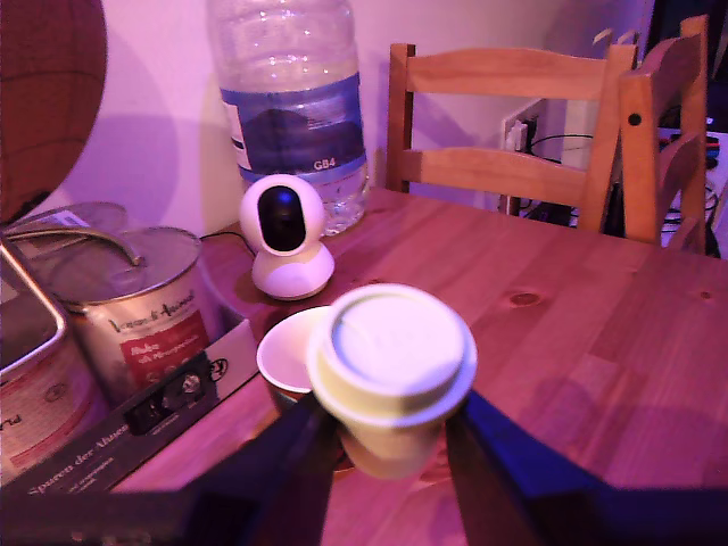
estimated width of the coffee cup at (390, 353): 1.3 in
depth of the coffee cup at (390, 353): 4.2 in
